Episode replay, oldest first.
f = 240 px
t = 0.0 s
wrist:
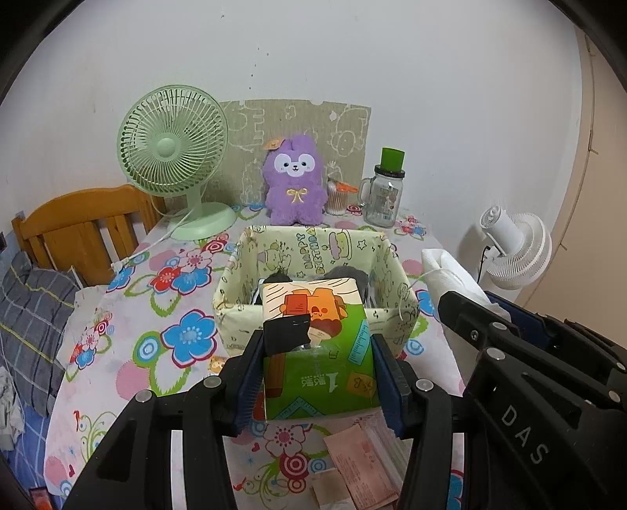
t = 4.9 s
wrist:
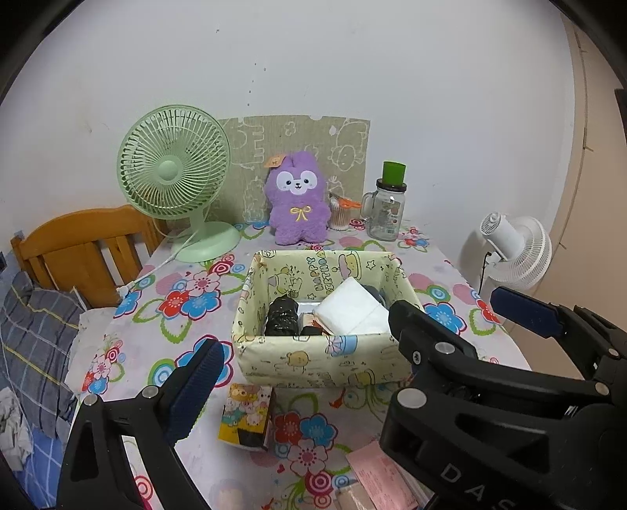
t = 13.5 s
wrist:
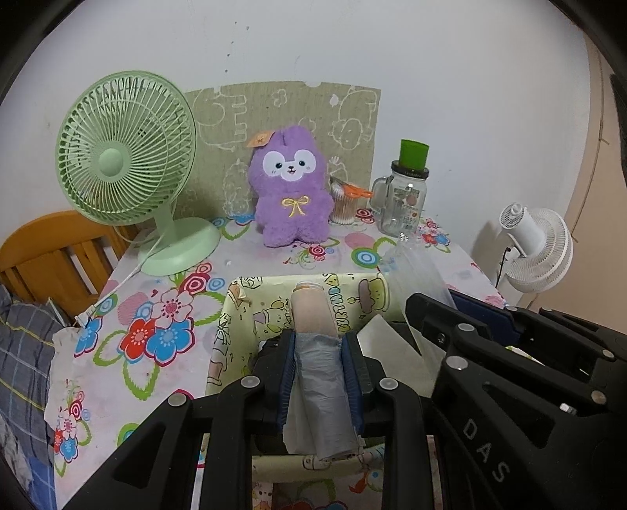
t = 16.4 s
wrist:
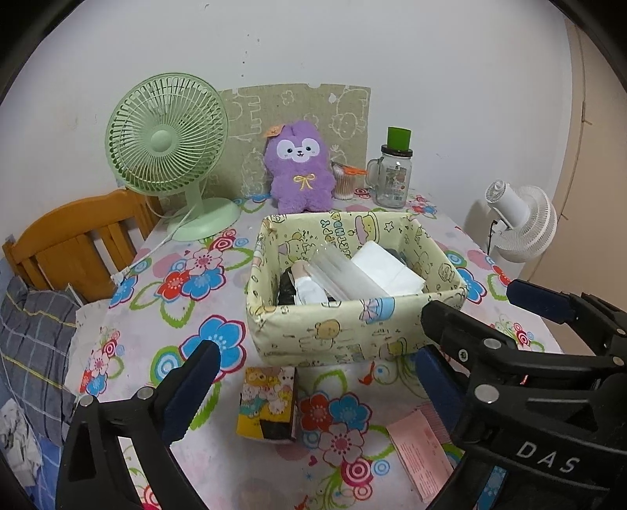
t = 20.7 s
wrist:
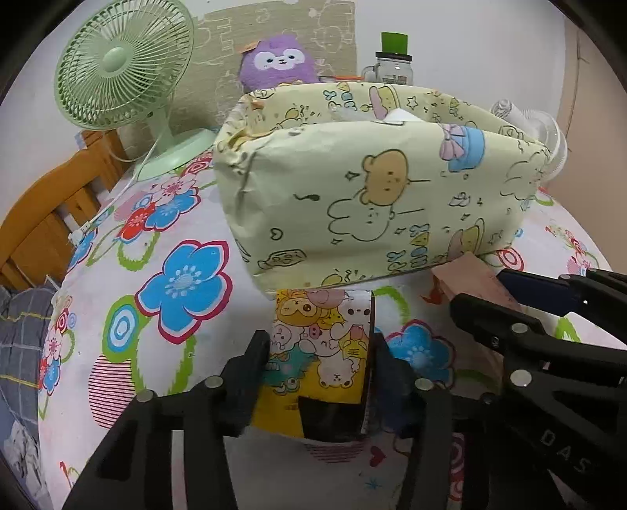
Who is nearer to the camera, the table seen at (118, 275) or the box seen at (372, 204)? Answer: The box is the nearer one.
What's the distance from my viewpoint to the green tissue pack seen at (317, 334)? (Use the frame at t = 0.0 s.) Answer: 10.7 centimetres, roughly.
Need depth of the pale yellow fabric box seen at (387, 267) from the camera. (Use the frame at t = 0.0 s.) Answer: Maybe 29.1 centimetres.
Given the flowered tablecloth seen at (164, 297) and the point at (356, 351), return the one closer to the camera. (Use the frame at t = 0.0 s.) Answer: Should be the point at (356, 351).
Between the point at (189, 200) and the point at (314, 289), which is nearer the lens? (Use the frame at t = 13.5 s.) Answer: The point at (314, 289) is the nearer one.
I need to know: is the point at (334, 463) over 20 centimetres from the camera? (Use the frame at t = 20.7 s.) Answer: no
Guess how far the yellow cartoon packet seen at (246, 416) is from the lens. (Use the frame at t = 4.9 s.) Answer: The yellow cartoon packet seen at (246, 416) sits about 20.9 centimetres away.
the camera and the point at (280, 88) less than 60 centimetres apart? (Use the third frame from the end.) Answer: yes
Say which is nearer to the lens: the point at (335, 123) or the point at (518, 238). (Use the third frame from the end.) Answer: Pretty sure it's the point at (335, 123).
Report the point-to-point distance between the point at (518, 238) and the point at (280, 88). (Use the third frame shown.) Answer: Close to 69.4 centimetres.
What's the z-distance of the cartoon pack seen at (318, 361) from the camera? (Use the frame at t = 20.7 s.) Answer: That's 9.9 centimetres.
